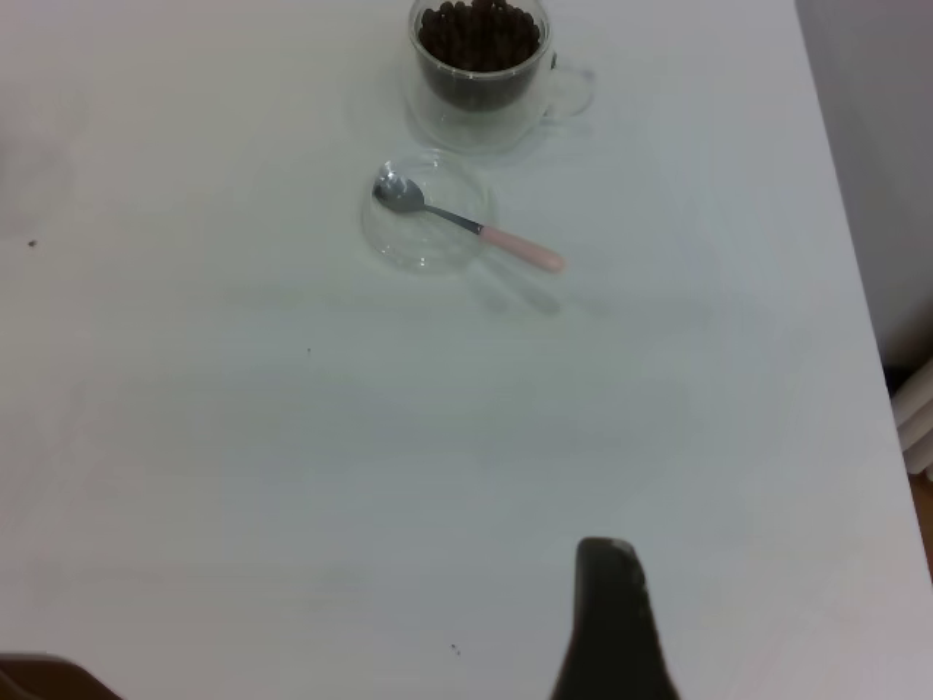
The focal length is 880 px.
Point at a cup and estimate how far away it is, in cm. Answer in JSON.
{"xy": [468, 110], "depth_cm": 56.9}
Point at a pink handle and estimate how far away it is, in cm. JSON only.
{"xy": [522, 248], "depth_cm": 54.7}
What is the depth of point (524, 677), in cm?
43.4
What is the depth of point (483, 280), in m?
0.537
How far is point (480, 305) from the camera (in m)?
0.529
